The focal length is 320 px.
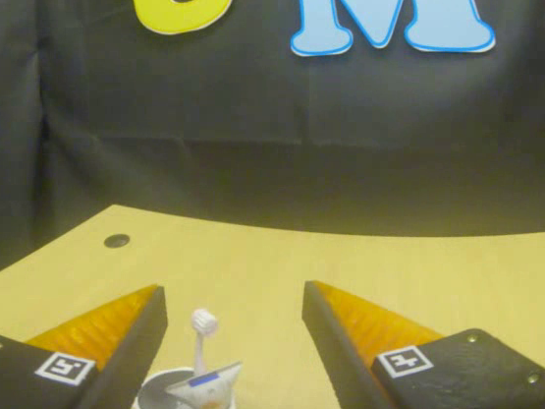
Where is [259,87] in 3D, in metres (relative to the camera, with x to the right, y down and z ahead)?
(-0.021, -0.258, 0.577)

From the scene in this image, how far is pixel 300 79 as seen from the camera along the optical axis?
1.777ft

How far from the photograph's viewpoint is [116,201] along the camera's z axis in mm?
861

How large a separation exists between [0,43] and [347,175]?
1044mm

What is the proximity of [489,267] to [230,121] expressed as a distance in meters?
0.602

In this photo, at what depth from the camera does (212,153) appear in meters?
0.685

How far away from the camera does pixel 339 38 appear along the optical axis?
18.90 inches

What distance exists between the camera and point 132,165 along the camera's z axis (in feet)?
2.597

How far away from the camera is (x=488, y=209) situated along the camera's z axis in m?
0.501

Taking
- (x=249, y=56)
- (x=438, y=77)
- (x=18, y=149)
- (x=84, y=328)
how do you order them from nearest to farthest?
(x=84, y=328)
(x=438, y=77)
(x=249, y=56)
(x=18, y=149)

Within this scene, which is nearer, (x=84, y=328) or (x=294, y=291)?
(x=84, y=328)

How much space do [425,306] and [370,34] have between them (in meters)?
0.498

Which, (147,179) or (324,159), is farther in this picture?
(147,179)

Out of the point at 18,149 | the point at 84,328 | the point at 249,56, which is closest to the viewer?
the point at 84,328

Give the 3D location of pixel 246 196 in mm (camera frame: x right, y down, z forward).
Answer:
(-56, -20, 700)

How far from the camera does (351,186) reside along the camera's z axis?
1.965 feet

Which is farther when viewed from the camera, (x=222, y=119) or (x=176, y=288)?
(x=222, y=119)

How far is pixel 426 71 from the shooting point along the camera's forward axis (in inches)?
17.50

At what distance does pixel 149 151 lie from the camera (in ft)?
2.457

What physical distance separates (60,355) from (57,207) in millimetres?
1034

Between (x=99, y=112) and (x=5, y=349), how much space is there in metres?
0.865

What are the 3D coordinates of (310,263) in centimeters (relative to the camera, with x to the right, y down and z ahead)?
(6.7, 11.7, 53.3)

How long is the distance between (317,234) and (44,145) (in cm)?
87.8
